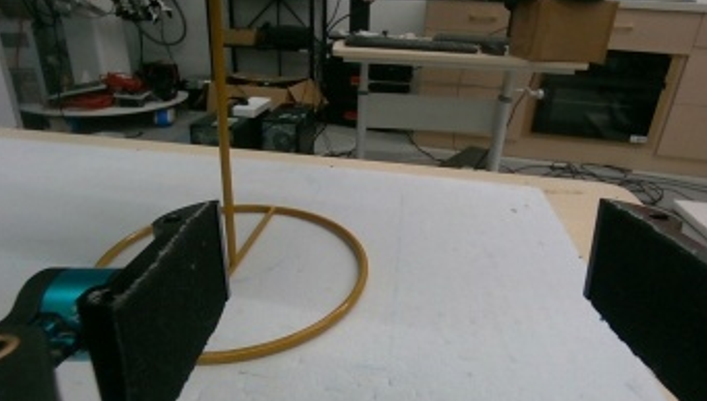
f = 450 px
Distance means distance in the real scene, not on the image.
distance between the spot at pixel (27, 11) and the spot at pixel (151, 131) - 0.88 m
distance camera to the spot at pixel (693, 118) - 2.31 m
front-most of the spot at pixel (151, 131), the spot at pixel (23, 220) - The spot at pixel (23, 220)
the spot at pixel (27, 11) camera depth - 2.48 m
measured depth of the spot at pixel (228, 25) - 3.30 m
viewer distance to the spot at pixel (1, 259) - 0.27 m
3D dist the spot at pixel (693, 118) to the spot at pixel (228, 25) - 2.99 m
